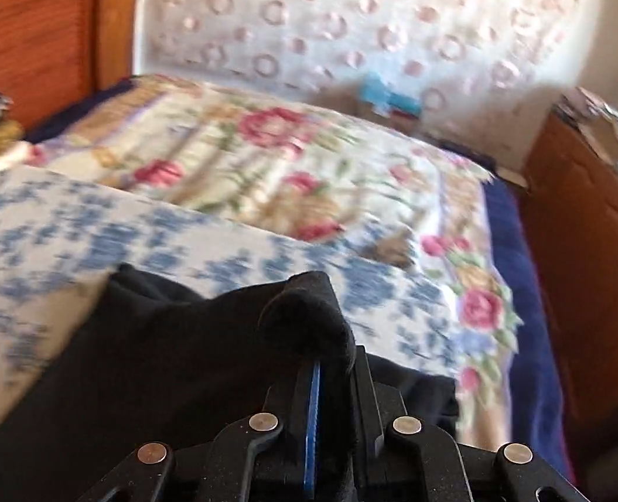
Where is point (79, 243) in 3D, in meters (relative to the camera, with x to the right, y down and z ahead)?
(-0.207, -0.007, 0.279)

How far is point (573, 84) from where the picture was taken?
1456 mm

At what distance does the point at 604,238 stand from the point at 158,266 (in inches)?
57.36

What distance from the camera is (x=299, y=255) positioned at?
0.32 metres

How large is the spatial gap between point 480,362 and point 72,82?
4.900 ft

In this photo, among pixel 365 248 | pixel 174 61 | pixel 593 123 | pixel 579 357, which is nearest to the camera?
pixel 365 248

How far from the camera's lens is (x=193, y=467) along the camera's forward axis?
0.212ft

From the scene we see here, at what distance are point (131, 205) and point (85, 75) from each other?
1.17 metres

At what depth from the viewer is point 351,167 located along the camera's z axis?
1.02m

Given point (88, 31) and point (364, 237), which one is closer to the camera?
point (364, 237)

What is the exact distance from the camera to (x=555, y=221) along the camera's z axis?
4.690 feet

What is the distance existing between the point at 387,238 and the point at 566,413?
1.03 meters

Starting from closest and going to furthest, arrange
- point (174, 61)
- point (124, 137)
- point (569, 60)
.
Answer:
point (124, 137) → point (569, 60) → point (174, 61)

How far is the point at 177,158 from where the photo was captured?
891mm

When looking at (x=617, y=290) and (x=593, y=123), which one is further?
(x=593, y=123)

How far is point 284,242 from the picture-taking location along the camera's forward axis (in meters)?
0.33

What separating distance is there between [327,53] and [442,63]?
620 millimetres

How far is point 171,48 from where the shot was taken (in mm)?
1869

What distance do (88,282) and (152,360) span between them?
0.12 metres

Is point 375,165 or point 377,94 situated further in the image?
point 377,94

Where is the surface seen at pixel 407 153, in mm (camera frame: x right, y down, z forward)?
(332, -333, 1171)

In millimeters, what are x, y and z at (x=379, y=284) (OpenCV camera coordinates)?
(60, 29, 306)

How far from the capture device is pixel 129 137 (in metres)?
0.91
